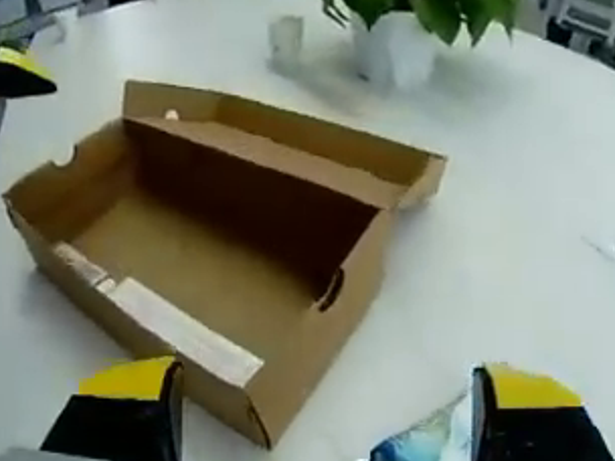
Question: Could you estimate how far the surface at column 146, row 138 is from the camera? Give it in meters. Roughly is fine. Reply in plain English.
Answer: The estimated depth of the surface at column 146, row 138 from the camera is 0.39 meters.

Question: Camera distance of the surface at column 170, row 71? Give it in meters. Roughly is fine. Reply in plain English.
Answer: The surface at column 170, row 71 has a depth from the camera of 0.73 meters.

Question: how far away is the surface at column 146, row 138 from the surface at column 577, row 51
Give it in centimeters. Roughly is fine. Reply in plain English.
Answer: Going straight from the surface at column 577, row 51 to the surface at column 146, row 138 covers 340 centimeters.

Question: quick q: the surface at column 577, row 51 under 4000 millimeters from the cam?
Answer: Yep

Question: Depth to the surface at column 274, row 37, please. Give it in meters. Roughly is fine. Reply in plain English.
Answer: Relative to the camera, the surface at column 274, row 37 sits at a depth of 0.69 meters.

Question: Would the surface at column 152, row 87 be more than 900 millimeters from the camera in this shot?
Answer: Nope

